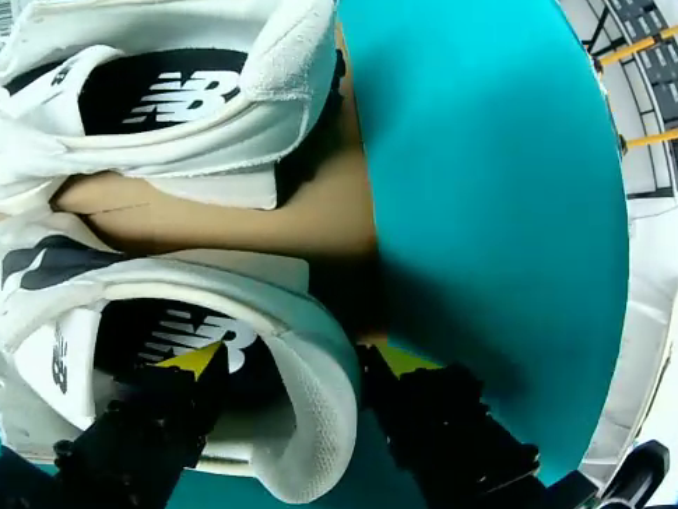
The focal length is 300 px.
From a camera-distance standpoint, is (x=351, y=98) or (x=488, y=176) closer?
(x=488, y=176)

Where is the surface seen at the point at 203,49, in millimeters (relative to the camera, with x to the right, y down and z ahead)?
(-64, -103, 110)

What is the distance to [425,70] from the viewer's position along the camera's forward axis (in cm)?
10.4

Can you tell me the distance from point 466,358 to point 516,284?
4.3cm

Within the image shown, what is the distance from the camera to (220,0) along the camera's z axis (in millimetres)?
78

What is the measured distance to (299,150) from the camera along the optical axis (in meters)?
0.171

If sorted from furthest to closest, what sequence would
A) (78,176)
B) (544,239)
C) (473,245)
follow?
1. (78,176)
2. (473,245)
3. (544,239)

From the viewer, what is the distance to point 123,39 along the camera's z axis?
83 millimetres

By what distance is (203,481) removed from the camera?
9.6 cm

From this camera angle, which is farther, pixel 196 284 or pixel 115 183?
pixel 115 183

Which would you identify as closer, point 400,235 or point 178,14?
point 178,14

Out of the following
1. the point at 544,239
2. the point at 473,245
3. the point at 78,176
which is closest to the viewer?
the point at 544,239

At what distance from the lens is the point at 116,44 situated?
8.3cm

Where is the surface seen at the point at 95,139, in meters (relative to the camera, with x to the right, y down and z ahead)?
(-0.081, -0.039, 0.069)

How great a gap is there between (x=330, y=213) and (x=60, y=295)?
0.479ft

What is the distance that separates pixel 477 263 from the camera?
0.101 meters

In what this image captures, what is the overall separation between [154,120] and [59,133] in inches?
2.22

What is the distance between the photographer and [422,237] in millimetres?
134

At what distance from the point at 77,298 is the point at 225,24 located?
123 mm

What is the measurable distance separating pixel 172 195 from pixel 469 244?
0.491 feet

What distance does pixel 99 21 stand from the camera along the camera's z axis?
0.062 metres

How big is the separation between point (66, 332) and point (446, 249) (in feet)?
0.481

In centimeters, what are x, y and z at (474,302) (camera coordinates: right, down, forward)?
(5.2, 1.9, 10.4)
